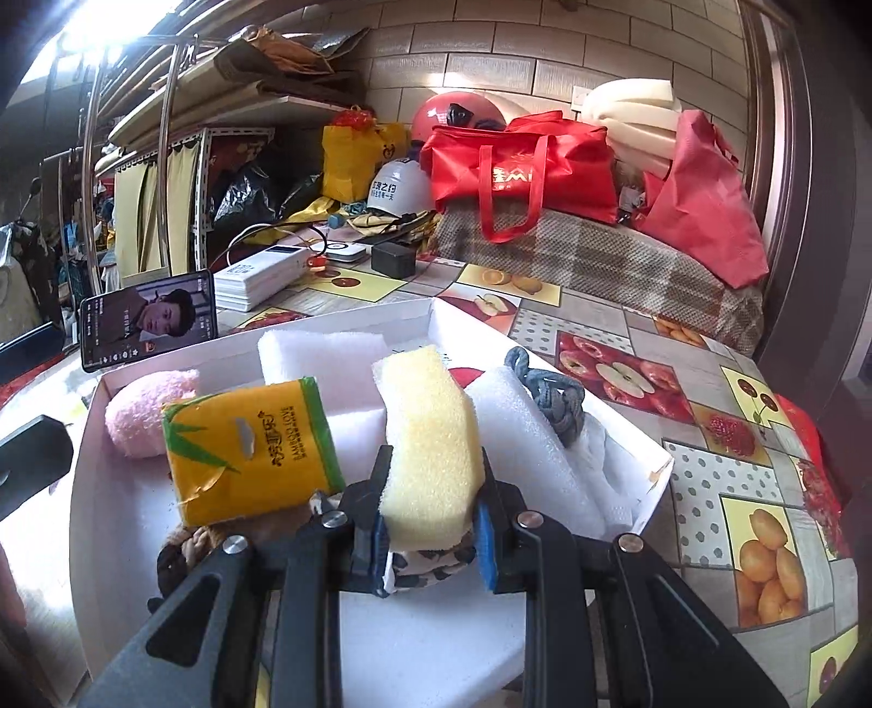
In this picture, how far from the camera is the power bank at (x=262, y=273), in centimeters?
It's roughly 35.5 centimeters from the lens.

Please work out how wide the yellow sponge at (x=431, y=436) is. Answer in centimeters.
roughly 2.4 centimeters

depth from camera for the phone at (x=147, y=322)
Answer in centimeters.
Close to 22.7 centimeters.

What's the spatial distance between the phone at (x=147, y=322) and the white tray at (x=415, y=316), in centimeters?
Just about 26.2 centimeters.

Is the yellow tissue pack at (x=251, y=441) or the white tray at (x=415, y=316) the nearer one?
The yellow tissue pack, I think.

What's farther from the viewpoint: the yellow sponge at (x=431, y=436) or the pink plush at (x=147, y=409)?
The pink plush.

